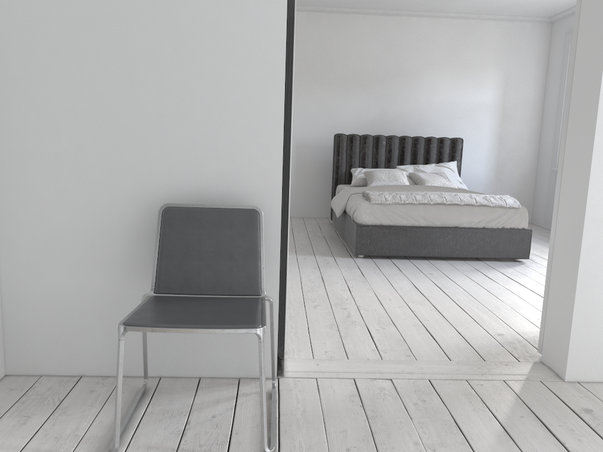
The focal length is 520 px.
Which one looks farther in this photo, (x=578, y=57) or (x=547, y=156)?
(x=547, y=156)

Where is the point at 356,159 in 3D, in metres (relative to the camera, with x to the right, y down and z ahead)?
(0.71, -0.83, 6.70)

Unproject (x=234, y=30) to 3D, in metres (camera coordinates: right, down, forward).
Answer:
(-0.27, -0.79, 2.11)

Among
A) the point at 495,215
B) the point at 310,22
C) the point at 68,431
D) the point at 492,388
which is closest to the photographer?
the point at 68,431

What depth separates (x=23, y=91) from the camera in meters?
2.12

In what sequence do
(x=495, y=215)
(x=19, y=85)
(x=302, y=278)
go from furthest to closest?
(x=495, y=215) → (x=302, y=278) → (x=19, y=85)

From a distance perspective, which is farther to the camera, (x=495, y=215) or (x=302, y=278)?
(x=495, y=215)

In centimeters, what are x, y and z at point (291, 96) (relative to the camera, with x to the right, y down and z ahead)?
(-4, -55, 224)

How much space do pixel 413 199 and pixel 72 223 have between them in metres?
3.27

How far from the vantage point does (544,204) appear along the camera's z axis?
7112 millimetres

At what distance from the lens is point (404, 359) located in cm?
261

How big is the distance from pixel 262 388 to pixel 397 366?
3.27 ft

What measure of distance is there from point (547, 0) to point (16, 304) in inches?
254

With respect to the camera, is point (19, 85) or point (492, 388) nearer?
point (19, 85)

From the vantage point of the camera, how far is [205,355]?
7.65 feet

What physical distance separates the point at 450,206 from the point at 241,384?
123 inches

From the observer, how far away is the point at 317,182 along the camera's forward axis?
7231 mm

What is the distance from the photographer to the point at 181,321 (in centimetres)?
173

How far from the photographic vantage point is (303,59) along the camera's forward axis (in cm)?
696

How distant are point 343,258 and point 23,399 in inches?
123

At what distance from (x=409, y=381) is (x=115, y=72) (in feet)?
6.05

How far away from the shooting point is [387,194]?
4.90 m

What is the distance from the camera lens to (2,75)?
2.10 metres
